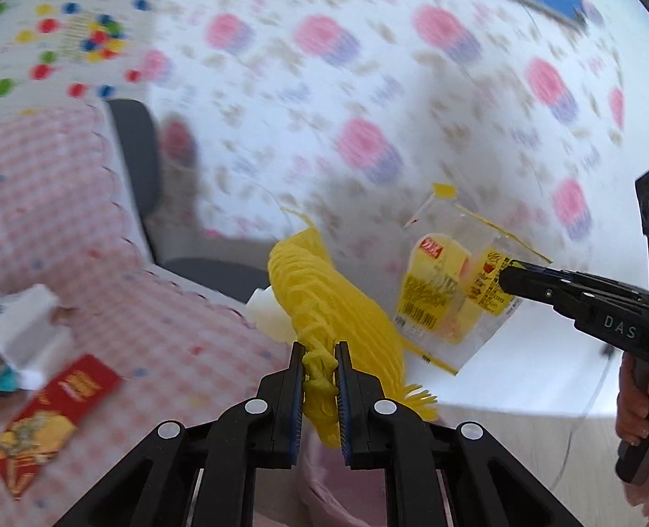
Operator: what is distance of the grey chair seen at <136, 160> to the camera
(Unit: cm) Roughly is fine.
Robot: 43 cm.
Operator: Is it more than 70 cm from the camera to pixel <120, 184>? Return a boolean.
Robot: False
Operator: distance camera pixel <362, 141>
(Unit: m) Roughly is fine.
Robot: 0.55 m.
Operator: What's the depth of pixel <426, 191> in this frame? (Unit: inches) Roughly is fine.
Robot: 22 in.
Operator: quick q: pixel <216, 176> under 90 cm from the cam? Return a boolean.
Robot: True
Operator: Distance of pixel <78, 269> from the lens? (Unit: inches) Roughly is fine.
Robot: 14 in.
